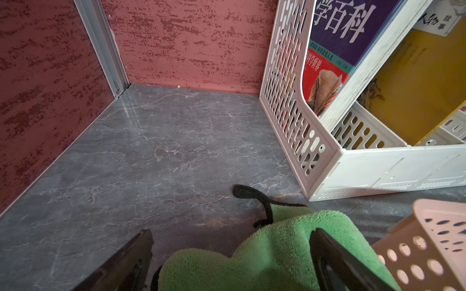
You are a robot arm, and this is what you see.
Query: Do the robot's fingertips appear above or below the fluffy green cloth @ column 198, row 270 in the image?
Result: above
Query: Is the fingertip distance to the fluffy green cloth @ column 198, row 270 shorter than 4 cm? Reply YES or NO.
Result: NO
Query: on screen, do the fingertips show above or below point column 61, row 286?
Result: above
